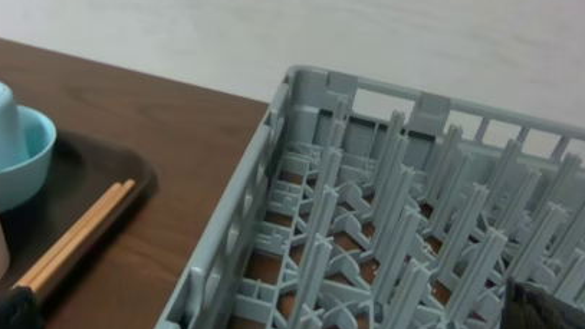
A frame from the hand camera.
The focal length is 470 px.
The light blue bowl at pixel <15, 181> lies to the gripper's left.
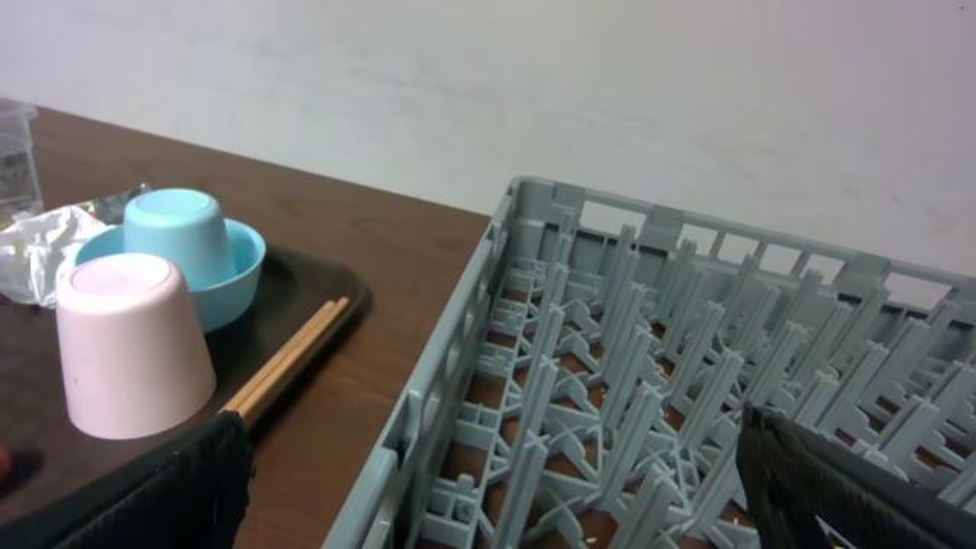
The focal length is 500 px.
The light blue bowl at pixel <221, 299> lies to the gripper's left.
